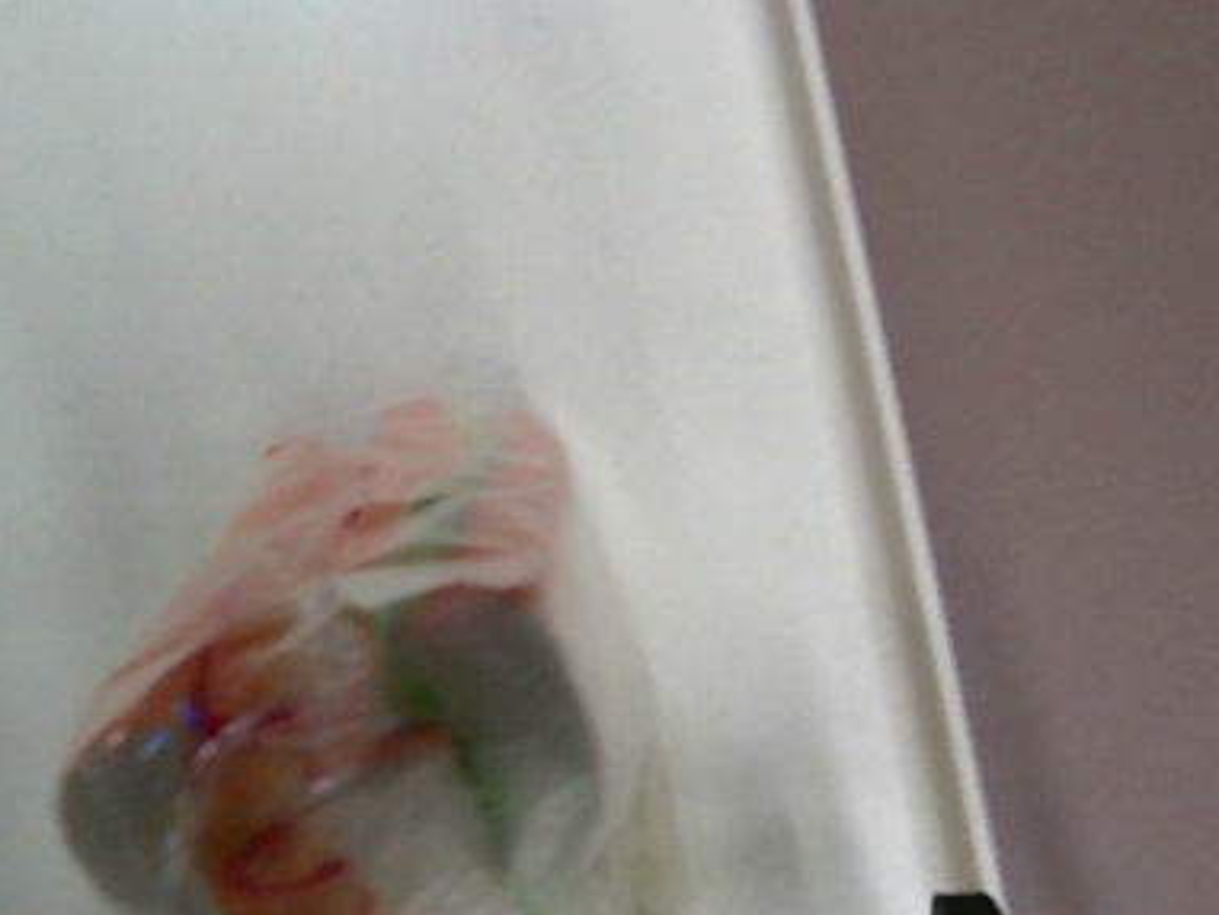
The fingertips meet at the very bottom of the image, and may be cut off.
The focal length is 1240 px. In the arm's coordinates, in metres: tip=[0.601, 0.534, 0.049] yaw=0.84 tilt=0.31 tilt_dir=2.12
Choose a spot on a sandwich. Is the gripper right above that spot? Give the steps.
Sandwich: pixel (401, 807)
Spot straight below the gripper: (592, 911)
Offset right in the image ≈ -0.020 m
Offset up in the image ≈ 0.016 m
Image right, in the arm's axes = (cos(yaw), sin(yaw)) = (cos(0.84), sin(0.84)) = (0.667, 0.745)
Image up, in the arm's axes = (-sin(yaw), cos(yaw)) = (-0.745, 0.667)
Move = offset right × image right + offset up × image up = -0.020 × (0.667, 0.745) + 0.016 × (-0.745, 0.667) = (-0.025, -0.004) m
New position = tip + move = (0.601, 0.534) + (-0.025, -0.004) = (0.576, 0.530) m
Length of the move = √((-0.025)² + (-0.004)²) = 0.025 m
Lined up (within 0.02 m)? 0.025 ≥ 0.02, so no
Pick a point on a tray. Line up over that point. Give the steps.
Tray: pixel (17, 135)
Spot straight below the gripper: (592, 911)
Offset right in the image ≈ -0.099 m
Offset up in the image ≈ 0.125 m
Image right, in the arm's axes = (cos(yaw), sin(yaw)) = (cos(0.84), sin(0.84)) = (0.667, 0.745)
Image up, in the arm's axes = (-sin(yaw), cos(yaw)) = (-0.745, 0.667)
Move = offset right × image right + offset up × image up = -0.099 × (0.667, 0.745) + 0.125 × (-0.745, 0.667) = (-0.159, 0.010) m
New position = tip + move = (0.601, 0.534) + (-0.159, 0.010) = (0.442, 0.544) m
Length of the move = √((-0.159)² + 0.010²) = 0.159 m
Lined up before the move (within 0.02 m)? 0.159 ≥ 0.02, so no
